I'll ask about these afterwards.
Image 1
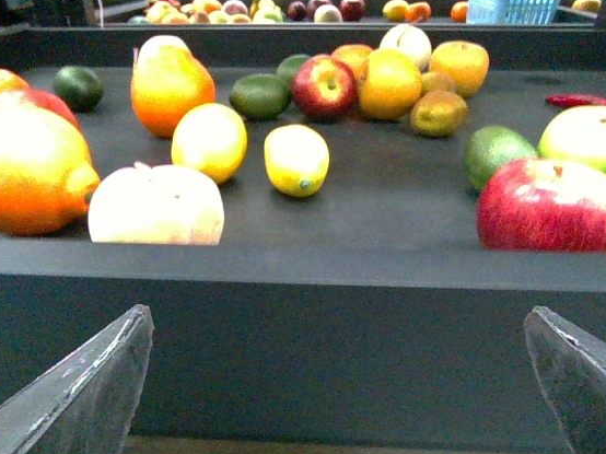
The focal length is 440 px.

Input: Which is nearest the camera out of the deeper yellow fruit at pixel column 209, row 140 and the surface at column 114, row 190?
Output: The surface at column 114, row 190
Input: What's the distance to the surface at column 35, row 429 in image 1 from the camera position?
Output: Approx. 6.3 centimeters
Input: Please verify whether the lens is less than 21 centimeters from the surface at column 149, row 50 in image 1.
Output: No
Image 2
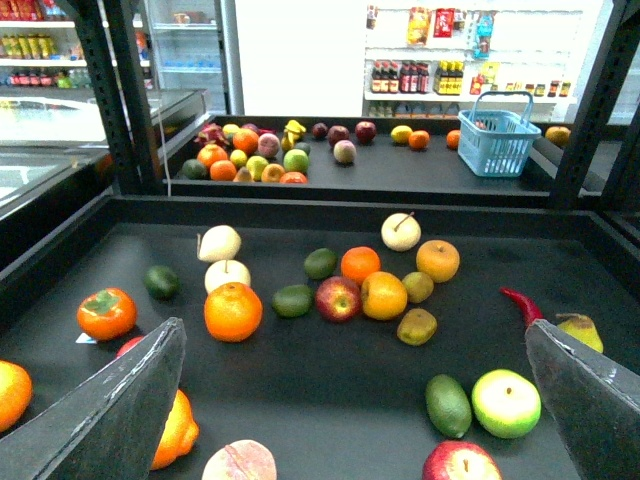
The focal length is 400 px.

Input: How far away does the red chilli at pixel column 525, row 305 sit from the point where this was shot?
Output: Approx. 71.7 centimeters
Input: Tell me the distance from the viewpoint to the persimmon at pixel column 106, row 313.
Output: Approx. 62.7 centimeters
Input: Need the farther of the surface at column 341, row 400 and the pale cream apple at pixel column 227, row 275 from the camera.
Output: The pale cream apple at pixel column 227, row 275
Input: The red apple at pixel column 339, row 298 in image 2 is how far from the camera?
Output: Approx. 67.7 centimeters
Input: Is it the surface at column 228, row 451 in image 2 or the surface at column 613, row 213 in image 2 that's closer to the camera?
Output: The surface at column 228, row 451 in image 2
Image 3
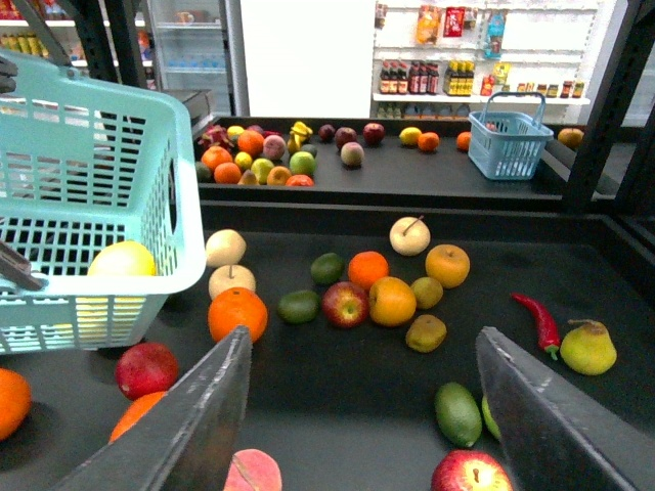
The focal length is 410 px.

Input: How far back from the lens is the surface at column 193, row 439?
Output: Approx. 6.8 centimeters
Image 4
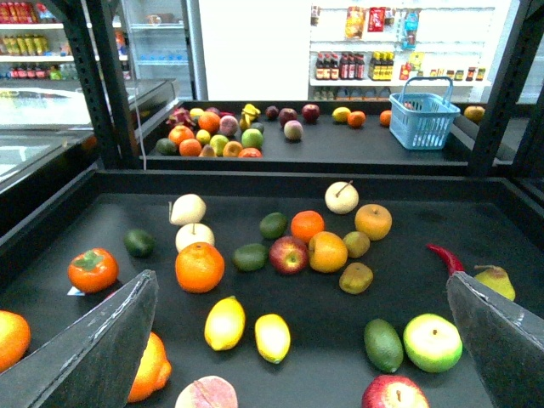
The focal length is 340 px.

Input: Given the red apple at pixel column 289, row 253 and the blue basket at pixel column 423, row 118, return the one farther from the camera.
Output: The blue basket
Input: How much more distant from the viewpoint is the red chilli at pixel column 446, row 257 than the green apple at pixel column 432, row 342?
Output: Approx. 22.4 centimeters
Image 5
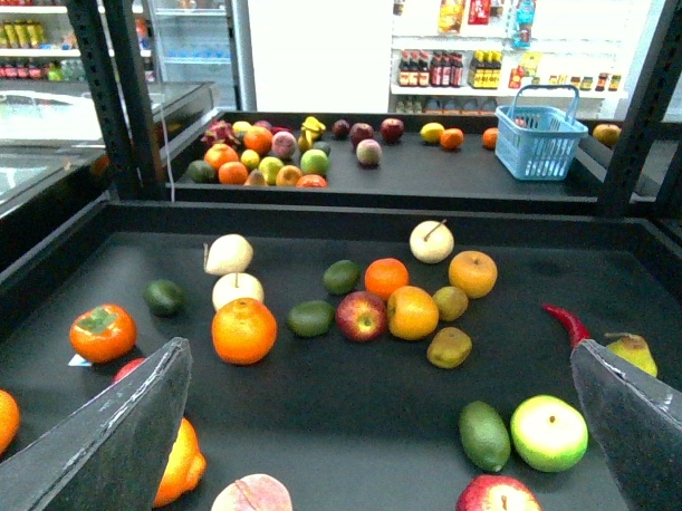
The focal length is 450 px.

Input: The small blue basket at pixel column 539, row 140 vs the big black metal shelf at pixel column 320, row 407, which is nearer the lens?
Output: The big black metal shelf
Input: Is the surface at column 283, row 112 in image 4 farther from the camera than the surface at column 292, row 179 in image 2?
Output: Yes
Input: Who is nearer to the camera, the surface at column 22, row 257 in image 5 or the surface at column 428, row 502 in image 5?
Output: The surface at column 428, row 502 in image 5
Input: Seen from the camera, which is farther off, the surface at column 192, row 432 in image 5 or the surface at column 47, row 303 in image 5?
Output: The surface at column 47, row 303 in image 5
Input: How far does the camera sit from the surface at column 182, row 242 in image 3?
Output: Approx. 36.7 centimeters
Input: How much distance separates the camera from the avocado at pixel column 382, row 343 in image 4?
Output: Approx. 51.3 centimeters
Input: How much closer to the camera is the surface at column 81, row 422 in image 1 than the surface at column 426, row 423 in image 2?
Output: 46.3 centimeters
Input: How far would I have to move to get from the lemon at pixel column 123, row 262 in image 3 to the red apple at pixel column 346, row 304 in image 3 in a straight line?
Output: Approx. 35.5 centimeters
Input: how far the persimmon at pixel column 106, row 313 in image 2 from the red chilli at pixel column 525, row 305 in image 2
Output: Approx. 71.6 centimeters
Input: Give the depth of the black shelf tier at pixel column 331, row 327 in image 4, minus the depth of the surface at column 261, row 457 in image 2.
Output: 15.9 centimeters
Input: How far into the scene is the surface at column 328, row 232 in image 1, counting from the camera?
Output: Approx. 33.5 centimeters
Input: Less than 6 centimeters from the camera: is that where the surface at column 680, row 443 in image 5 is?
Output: No
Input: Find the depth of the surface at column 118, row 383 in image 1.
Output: Approx. 8.4 centimeters
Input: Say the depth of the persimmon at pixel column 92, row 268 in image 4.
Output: Approx. 62.9 centimeters
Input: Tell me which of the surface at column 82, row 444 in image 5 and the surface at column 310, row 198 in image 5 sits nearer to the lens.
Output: The surface at column 82, row 444 in image 5
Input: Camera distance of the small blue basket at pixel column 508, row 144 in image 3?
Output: Approx. 131.4 centimeters
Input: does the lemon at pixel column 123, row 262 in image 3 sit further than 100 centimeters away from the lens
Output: No
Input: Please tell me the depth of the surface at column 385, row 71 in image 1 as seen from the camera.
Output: Approx. 52.5 centimeters
